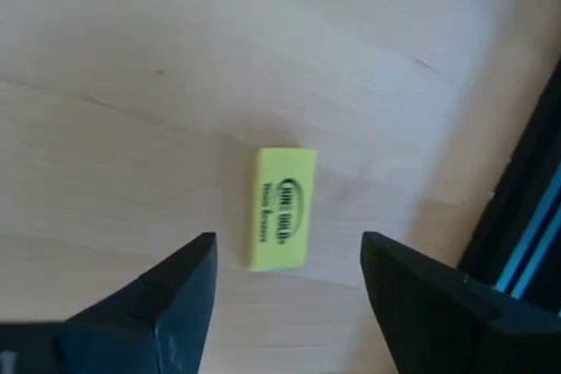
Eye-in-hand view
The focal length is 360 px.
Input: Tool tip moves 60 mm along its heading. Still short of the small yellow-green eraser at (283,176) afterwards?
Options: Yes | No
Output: No
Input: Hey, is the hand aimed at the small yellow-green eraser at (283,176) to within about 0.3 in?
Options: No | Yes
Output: No
